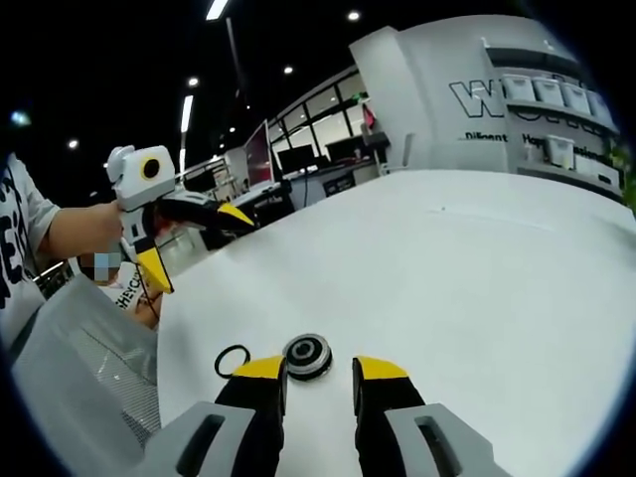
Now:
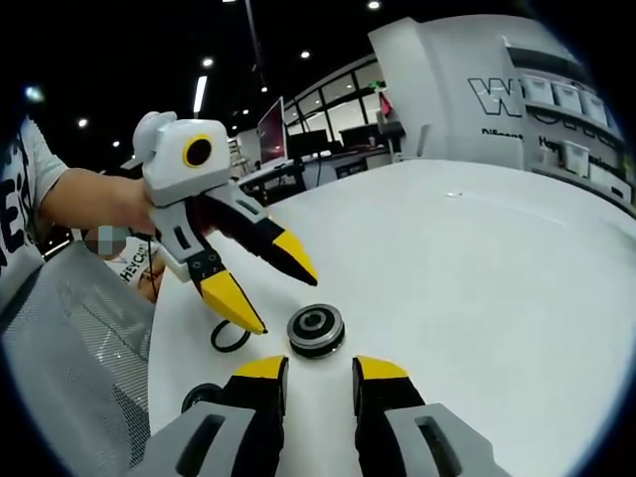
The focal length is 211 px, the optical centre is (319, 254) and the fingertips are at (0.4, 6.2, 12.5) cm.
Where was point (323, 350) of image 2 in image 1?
[313, 374]
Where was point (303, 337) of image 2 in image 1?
[296, 364]
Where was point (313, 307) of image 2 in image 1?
[303, 337]
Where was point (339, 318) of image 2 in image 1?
[326, 346]
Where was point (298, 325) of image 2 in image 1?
[291, 354]
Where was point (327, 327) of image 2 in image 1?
[316, 355]
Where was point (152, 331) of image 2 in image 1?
[157, 356]
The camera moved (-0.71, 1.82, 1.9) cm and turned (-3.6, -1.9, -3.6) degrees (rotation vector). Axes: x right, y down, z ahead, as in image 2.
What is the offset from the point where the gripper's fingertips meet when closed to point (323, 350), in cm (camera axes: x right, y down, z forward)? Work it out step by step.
In image 1: (313, 374)
Lens distortion: large, but it mostly cancels out here
Corrected for the turn = (313, 374) rotated by (3.6, 1.9, 3.6) degrees = (313, 357)
Parallax in x = 313 - 323 = -10 px
Pixels from centre = 313 - 319 = -6 px
Depth = (focal length * move right - pixels from centre * move ahead) / parallax = (211 * (-0.71) - (-6) * 1.9) / (-10) = (-149.81 - (-11.4)) / (-10) = -138.41 / (-10) = 13.8 cm
Right of the camera ~ 0.2 cm
Down from the camera ~ 6.9 cm
From the fingertips = (right, down, depth) - fingertips = (0.2, 6.9, 13.8) - (0.4, 6.2, 12.5) = (-0.2, 0.7, 1.3) cm
Is that point where the fingertips would close? maybe
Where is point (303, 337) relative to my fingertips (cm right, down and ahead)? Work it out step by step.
In image 1: (296, 364)
Lens distortion: small
Corrected for the turn = (296, 364) rotated by (3.6, 1.9, 3.6) degrees = (297, 346)
Parallax in y = 346 - 337 = 9 px, too small to triangulate
Depth by eye ~ 13.9 cm
Right of the camera ~ -1.1 cm
Down from the camera ~ 5.8 cm
From the fingertips = (right, down, depth) - fingertips = (-1.1, 5.8, 13.9) - (0.4, 6.2, 12.5) = (-1.5, -0.4, 1.4) cm
Is that point where the fingertips would close? maybe
